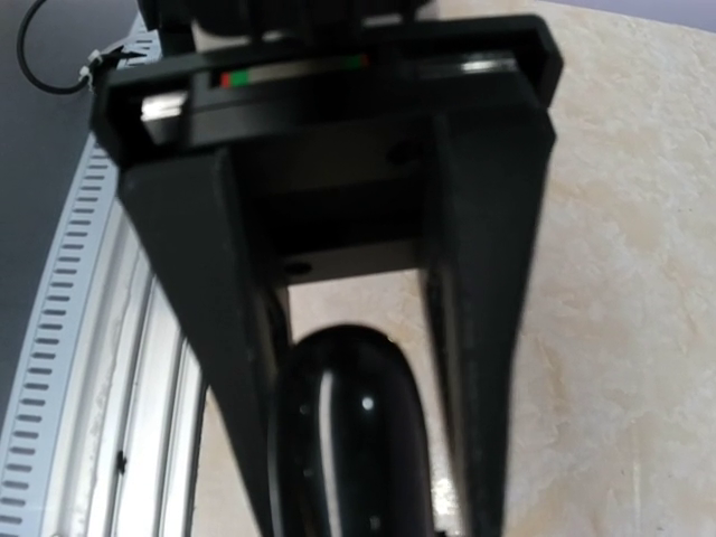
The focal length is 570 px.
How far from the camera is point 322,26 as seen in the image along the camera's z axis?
0.408 ft

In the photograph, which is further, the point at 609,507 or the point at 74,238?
the point at 74,238

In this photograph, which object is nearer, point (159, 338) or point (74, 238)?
point (159, 338)

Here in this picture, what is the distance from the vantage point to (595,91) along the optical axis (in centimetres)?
53.4

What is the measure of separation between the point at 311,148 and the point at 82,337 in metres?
0.317

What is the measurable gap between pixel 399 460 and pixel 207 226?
0.053m

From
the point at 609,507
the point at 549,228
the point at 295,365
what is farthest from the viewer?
the point at 549,228

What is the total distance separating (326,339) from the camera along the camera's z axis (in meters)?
0.087

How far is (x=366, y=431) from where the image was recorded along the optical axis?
80 mm

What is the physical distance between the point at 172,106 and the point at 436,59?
57 mm

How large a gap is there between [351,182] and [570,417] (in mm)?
308

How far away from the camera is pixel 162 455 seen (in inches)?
13.10

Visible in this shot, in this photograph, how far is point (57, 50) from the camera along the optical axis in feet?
1.683

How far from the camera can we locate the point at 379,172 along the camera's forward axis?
0.389 ft

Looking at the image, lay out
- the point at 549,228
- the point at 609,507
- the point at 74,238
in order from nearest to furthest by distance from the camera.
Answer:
the point at 609,507
the point at 74,238
the point at 549,228

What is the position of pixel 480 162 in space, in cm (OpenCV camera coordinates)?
(2.3, -1.9, 10.1)

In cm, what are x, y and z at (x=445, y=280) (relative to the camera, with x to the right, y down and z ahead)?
(1.7, 0.2, 10.5)

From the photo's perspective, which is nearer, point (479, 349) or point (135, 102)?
point (479, 349)

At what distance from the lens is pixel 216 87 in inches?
4.46

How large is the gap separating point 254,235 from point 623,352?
14.13 inches

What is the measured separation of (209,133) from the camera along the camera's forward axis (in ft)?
0.348

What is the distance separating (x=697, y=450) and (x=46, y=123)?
1.916 feet

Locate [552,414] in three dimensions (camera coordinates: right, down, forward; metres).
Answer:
(0.134, 0.097, 0.365)
